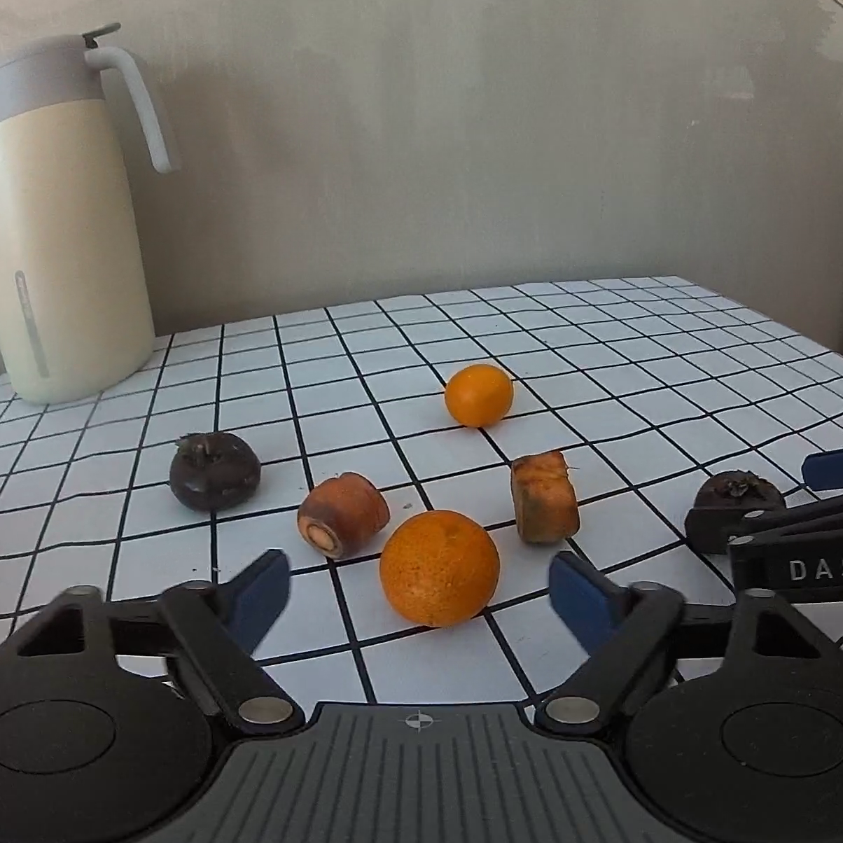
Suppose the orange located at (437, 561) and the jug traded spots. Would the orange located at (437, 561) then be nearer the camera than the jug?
No.
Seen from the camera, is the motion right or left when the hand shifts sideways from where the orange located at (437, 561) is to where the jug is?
Left.
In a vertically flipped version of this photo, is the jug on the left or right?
Left.
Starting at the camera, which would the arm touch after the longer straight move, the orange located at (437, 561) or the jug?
The jug.
